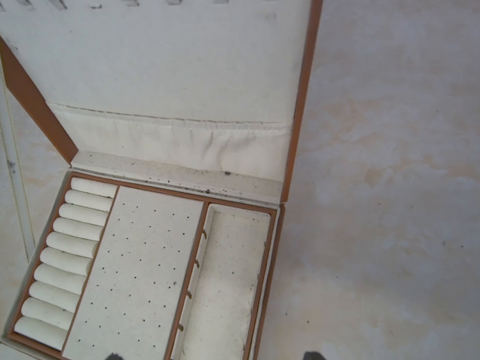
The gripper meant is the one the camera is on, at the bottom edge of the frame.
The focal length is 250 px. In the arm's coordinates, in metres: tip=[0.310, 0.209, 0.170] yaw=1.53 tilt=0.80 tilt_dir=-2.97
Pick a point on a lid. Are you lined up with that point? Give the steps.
Lid: pixel (166, 65)
Spot straight below the gripper: (241, 330)
Gap right in the picture: about -0.034 m
Gap up in the picture: about 0.155 m
Picture right, in the arm's axes = (cos(yaw), sin(yaw)) = (cos(1.53), sin(1.53)) = (0.041, 0.999)
Picture up, in the arm's axes = (-sin(yaw), cos(yaw)) = (-0.999, 0.041)
Move = gap right * picture right + gap up * picture up = -0.034 * (0.041, 0.999) + 0.155 * (-0.999, 0.041) = (-0.156, -0.028) m
New position = tip + move = (0.310, 0.209) + (-0.156, -0.028) = (0.154, 0.181) m
Length of the move = sqrt((-0.156)^2 + (-0.028)^2) = 0.158 m
Lined up (within 0.02 m)? 0.158 >= 0.02, so no
